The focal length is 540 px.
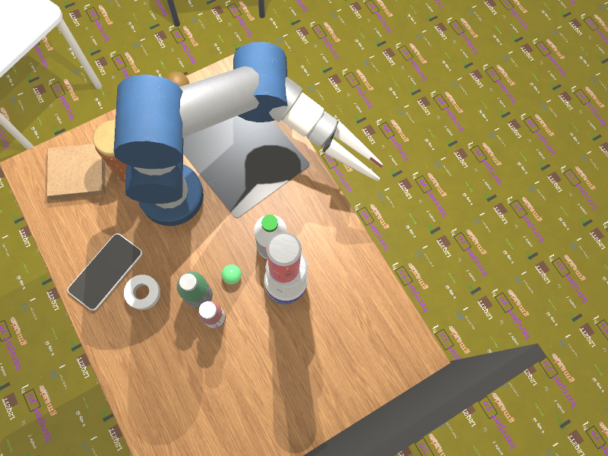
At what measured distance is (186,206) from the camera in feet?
3.667

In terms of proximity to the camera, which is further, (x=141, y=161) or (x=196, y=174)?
(x=196, y=174)

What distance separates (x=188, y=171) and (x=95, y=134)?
0.646 feet

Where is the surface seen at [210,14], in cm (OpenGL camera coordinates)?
(-42.1, 95.6, -241.2)

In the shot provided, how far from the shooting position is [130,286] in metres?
1.080

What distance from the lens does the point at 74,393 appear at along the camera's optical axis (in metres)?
1.918

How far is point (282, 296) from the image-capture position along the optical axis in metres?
1.009

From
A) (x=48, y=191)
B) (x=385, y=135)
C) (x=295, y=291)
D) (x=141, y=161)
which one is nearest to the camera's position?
(x=141, y=161)

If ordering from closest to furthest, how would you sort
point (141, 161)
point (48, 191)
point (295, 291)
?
1. point (141, 161)
2. point (295, 291)
3. point (48, 191)

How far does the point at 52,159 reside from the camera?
3.774ft

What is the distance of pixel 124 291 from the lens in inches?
42.39

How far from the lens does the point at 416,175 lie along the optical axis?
7.267 ft

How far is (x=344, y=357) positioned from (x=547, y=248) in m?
1.402

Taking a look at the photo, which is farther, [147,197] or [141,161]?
[147,197]

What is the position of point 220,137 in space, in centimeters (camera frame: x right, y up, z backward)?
(-18.8, 20.1, -120.2)

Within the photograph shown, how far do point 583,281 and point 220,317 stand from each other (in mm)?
1663

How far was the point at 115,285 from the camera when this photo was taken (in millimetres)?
1091

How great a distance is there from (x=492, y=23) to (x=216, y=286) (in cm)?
199.9

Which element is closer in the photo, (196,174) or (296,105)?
(296,105)

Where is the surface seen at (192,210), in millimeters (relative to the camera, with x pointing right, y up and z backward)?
(-232, 36, -1119)

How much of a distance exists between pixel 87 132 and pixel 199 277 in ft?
1.516

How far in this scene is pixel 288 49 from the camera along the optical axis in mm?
2372

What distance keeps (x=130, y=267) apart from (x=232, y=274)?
0.706 feet
